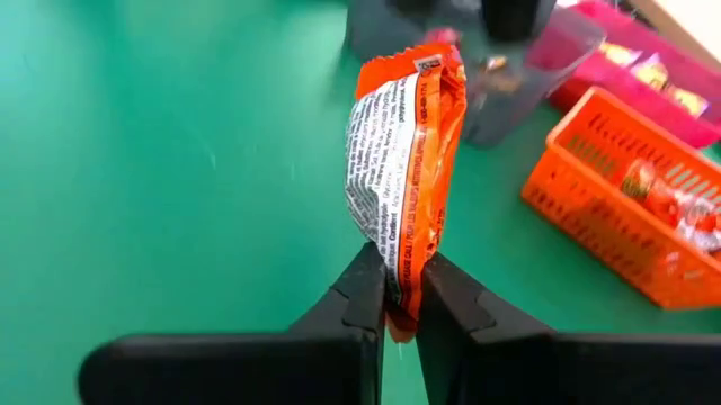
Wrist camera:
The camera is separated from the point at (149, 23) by 30.4 cm.
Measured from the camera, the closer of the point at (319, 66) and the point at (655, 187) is the point at (655, 187).
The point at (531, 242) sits 26.2 cm from the camera.
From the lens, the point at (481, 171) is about 29.4 cm away.
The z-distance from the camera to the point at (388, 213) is 8.8 cm.
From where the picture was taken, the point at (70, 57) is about 26.2 cm away.
